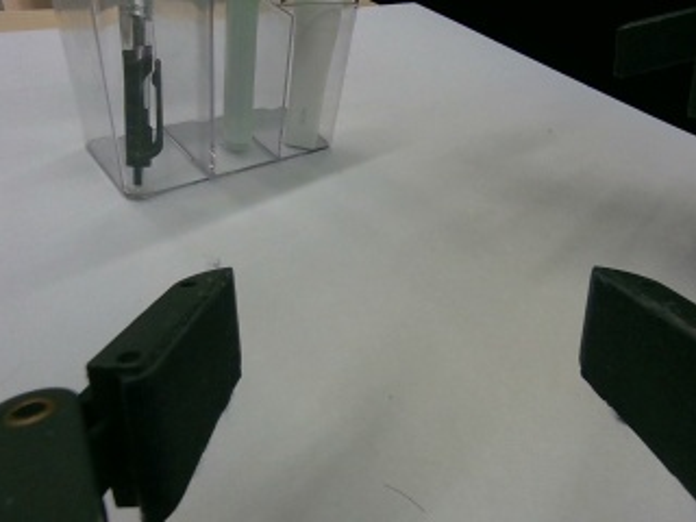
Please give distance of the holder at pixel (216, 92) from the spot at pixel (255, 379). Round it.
13 cm
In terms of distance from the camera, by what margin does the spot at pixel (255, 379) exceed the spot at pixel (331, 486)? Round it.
2 cm
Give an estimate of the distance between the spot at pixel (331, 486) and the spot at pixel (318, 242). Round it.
12 cm
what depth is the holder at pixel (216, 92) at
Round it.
22 cm
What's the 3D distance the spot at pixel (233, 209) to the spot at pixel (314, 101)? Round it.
8 cm
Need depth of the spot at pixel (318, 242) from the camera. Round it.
23 cm
